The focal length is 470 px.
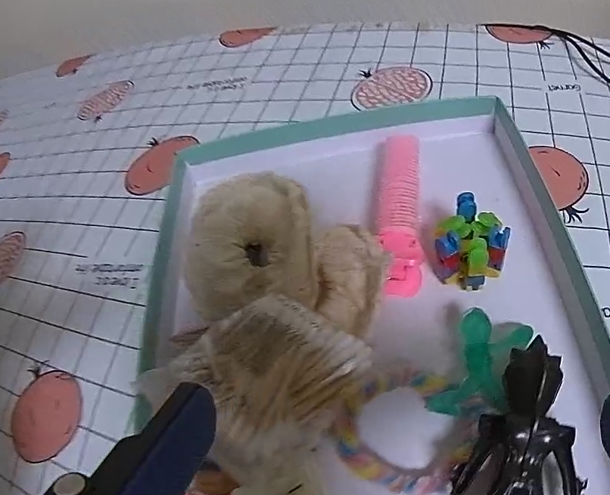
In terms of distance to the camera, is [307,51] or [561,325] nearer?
[561,325]

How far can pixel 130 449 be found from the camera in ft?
0.274

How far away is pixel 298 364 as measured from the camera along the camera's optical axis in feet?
0.609

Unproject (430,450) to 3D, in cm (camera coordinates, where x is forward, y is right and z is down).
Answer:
(19.6, 5.5, 9.5)

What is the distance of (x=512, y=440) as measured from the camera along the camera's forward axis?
0.543ft

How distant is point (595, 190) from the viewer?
259mm

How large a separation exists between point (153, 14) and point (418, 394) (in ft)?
1.872

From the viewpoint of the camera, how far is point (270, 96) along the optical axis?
0.395 meters

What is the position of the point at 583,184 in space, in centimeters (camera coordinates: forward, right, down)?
(26.5, 18.2, -4.3)

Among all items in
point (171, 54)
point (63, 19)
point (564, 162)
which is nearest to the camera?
point (564, 162)

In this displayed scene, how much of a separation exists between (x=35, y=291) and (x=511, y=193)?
35.8 centimetres

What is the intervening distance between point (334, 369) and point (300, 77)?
296mm

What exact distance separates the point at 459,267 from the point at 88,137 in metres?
0.391

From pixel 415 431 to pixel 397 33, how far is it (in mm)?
369

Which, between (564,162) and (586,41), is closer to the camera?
(564,162)

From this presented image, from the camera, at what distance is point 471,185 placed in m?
0.281

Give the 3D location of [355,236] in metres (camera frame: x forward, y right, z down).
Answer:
(0.226, 0.024, -0.005)

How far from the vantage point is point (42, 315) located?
1.017ft

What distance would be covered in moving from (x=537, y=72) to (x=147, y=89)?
390mm

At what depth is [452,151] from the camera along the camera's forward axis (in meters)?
0.303

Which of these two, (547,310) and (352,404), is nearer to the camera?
(352,404)

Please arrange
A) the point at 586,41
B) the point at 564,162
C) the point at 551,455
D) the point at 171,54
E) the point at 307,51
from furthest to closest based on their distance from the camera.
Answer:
1. the point at 171,54
2. the point at 307,51
3. the point at 586,41
4. the point at 564,162
5. the point at 551,455

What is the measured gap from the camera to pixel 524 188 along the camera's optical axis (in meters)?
0.262
